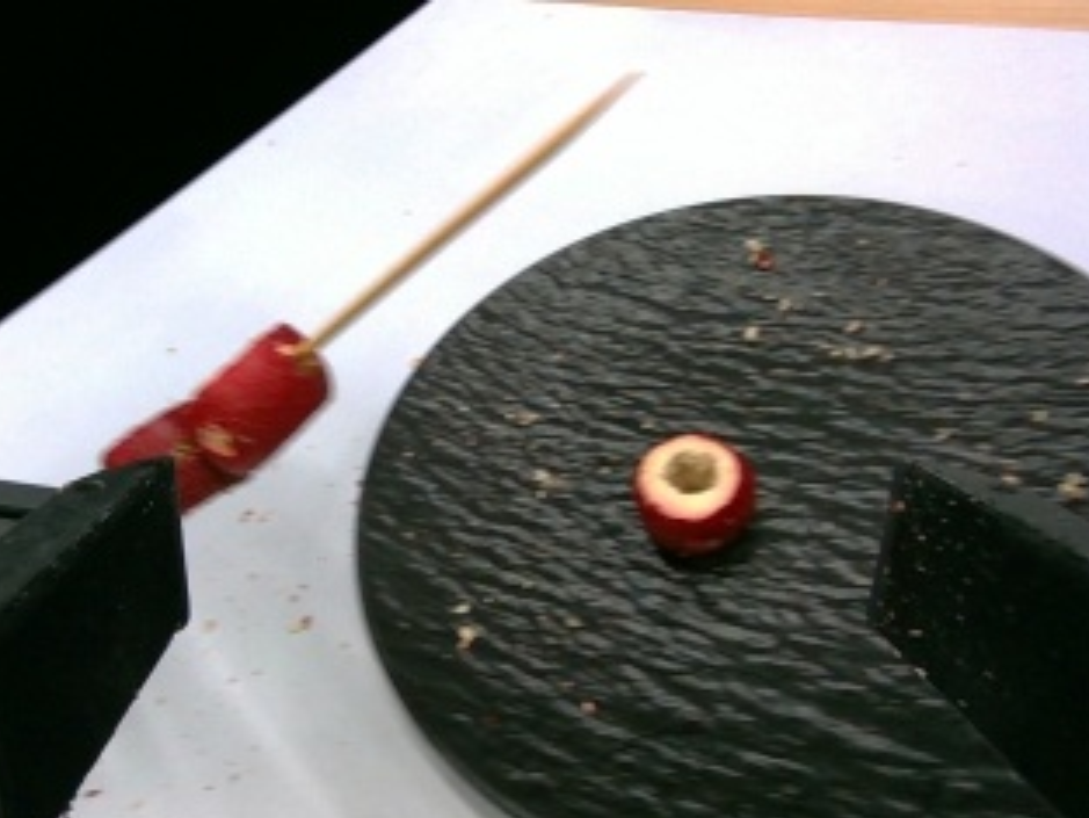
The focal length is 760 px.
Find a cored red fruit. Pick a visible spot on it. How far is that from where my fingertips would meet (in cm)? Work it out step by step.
Where the fingertips would meet: at (517, 461), depth ≈ 11.2 cm
Cored red fruit: at (690, 475), depth ≈ 19.6 cm
Ahead = object depth - fingertip depth = 19.6 - 11.2 = 8.4 cm
Right of the fingertips ≈ 5.2 cm
Down from the fingertips ≈ 0.9 cm
Distance = sqrt(ahead^2 + right^2 + down^2) = sqrt(8.4^2 + 5.2^2 + 0.9^2) = 9.9 cm
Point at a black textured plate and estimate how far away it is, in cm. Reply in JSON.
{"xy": [652, 697], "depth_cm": 17.5}
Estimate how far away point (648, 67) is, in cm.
37.8
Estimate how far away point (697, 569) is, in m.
0.195
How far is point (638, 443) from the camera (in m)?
0.225
